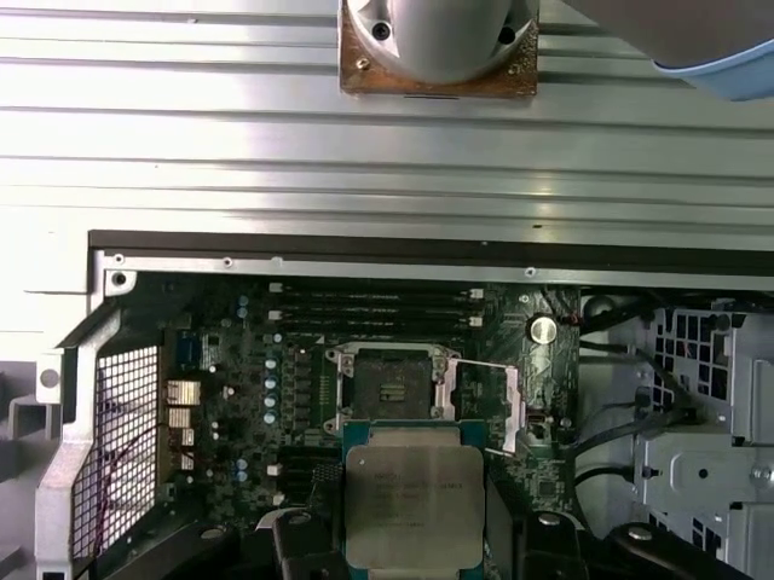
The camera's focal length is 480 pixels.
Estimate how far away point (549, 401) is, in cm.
36.6
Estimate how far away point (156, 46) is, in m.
0.387
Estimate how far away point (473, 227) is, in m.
0.389
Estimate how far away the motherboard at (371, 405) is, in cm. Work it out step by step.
Real size ≈ 30.2 cm
Edge pixels: (166, 401), (576, 409)
Apparent size = sqrt((576 - 166)^2 + (409 - 401)^2) = 410 px
Distance = focal length * real size / apparent size = 480 * 30.2 / 410 = 35.4 cm
